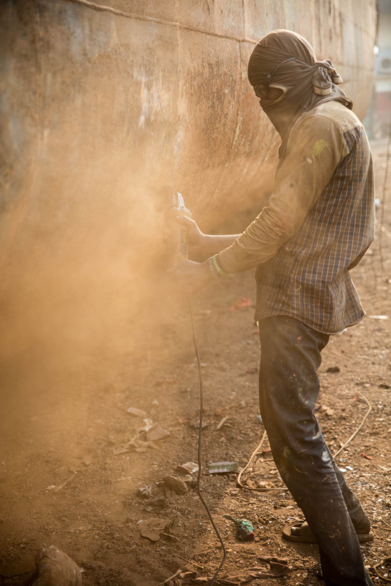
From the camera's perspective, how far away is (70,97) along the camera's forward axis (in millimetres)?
2053

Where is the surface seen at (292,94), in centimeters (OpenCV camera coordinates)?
(40, -82, 210)

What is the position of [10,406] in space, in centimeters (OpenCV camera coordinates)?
(-139, 86, 385)

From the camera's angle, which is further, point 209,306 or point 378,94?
point 378,94

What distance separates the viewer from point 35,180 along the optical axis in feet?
6.64

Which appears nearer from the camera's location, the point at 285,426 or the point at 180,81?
the point at 285,426

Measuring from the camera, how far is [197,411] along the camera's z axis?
13.0 feet

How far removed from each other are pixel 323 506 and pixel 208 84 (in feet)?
7.82

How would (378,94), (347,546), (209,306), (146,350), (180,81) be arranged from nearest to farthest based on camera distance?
1. (347,546)
2. (180,81)
3. (146,350)
4. (209,306)
5. (378,94)

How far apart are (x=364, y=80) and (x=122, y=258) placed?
26.0 ft

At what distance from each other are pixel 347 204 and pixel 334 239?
0.15 meters

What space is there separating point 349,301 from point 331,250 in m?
0.31

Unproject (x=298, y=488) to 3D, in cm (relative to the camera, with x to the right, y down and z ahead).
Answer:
(44, 83, 215)

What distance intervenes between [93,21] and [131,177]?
0.71m

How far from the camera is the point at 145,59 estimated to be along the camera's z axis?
2.42 metres

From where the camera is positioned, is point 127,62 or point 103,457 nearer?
point 127,62

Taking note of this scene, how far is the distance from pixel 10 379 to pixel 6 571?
6.70 feet

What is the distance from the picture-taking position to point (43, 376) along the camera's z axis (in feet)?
14.2

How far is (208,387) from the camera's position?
4352 mm

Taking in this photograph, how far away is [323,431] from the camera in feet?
11.7

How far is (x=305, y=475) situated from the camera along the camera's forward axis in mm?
2119

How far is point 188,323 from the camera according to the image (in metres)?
5.73

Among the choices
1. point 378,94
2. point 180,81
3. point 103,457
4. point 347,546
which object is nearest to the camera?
point 347,546
